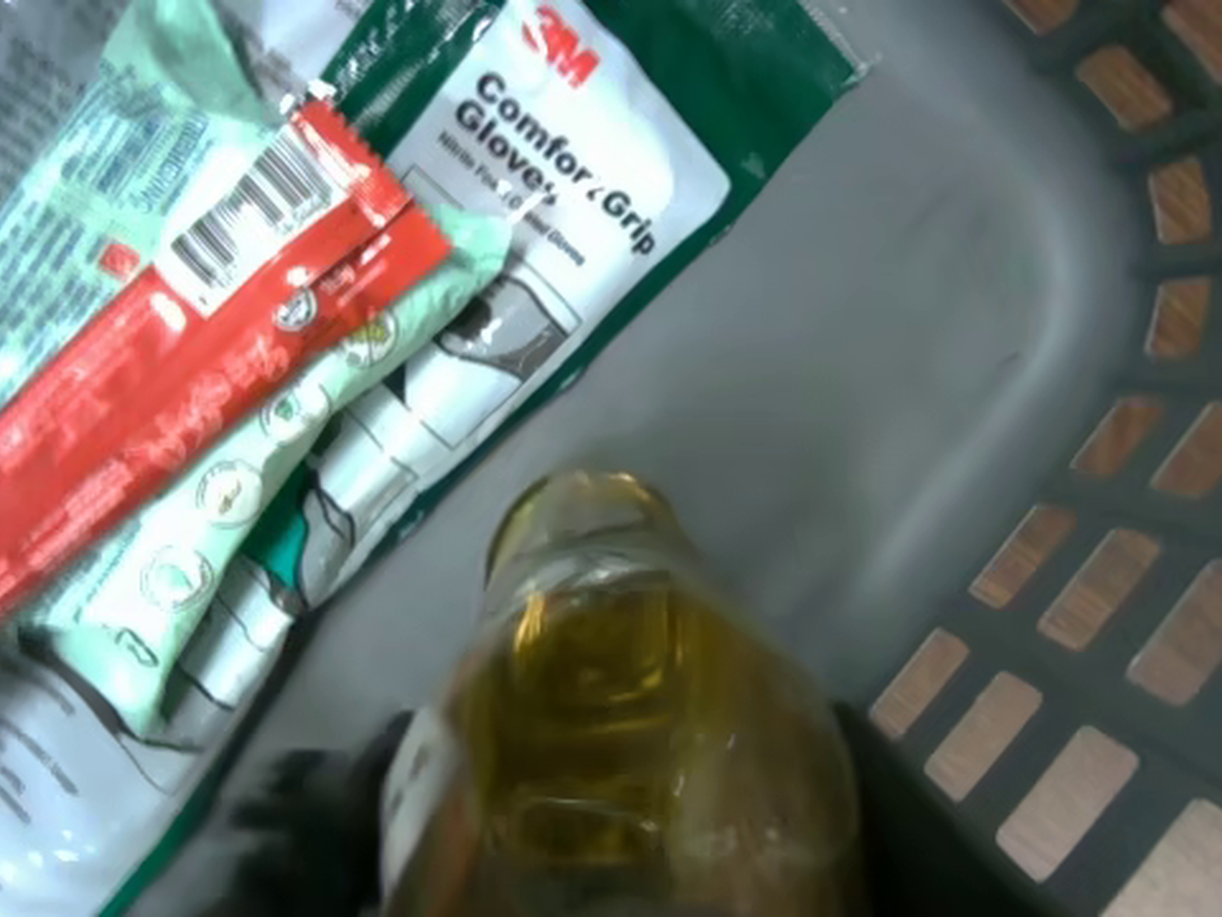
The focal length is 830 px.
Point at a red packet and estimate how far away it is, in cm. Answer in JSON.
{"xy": [314, 243], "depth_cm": 13.7}
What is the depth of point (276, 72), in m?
0.158
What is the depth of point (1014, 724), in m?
0.152
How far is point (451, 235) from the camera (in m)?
0.154
